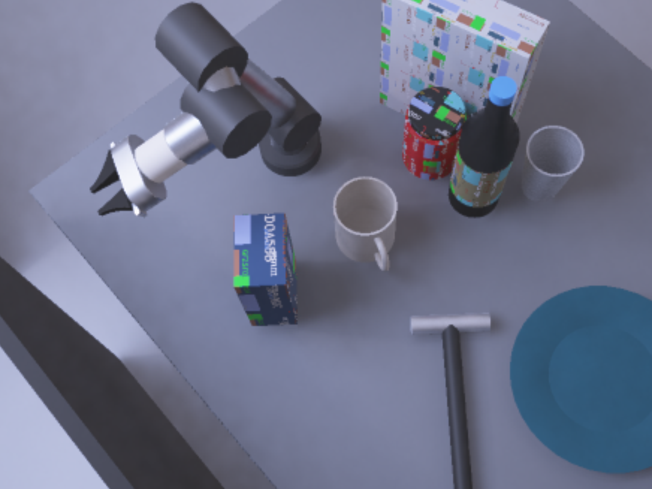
est. distance the cup at x=549, y=157 to the box at x=453, y=41: 26.3 centimeters
measured depth of the cup at x=549, y=157: 125.9 centimeters
depth of the box at x=453, y=41: 110.4 centimeters
the surface at x=521, y=343 → the jar at x=432, y=132 length: 31.8 centimeters
camera range to the jar at x=432, y=132: 117.2 centimeters
depth order the surface at x=84, y=199 vs the surface at x=57, y=456 - farther: the surface at x=57, y=456
